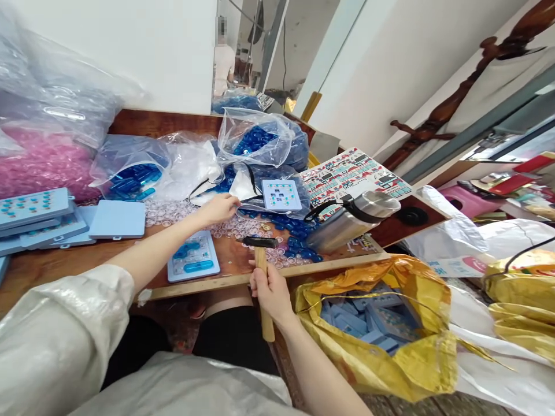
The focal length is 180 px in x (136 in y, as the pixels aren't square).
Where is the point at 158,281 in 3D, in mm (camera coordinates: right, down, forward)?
(-227, 186, 317)

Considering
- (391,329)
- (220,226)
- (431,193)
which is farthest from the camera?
(431,193)

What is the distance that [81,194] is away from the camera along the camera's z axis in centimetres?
37.0

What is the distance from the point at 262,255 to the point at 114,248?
31.3 centimetres

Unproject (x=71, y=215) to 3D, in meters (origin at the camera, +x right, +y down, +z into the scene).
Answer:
(-0.443, 0.024, 0.317)

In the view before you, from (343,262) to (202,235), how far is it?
0.353m

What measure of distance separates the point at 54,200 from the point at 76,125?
277mm

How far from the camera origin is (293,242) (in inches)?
19.34

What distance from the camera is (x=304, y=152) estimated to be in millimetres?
593

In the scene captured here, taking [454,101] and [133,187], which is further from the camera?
[454,101]

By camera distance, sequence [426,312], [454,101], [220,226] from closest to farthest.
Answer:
[220,226]
[426,312]
[454,101]

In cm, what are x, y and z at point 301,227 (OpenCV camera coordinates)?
(6.0, 6.8, 52.7)

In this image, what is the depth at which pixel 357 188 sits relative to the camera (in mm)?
530

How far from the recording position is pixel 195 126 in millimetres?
650

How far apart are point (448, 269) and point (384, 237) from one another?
1.062 meters

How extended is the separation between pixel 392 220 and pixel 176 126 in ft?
2.620

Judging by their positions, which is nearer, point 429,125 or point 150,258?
point 150,258

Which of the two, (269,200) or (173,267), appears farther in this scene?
(269,200)

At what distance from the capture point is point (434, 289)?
20.96 inches

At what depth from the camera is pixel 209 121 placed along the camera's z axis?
658mm

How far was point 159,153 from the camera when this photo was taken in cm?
44.2

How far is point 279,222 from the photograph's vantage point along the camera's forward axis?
52.8cm

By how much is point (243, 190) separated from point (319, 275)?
0.378 metres
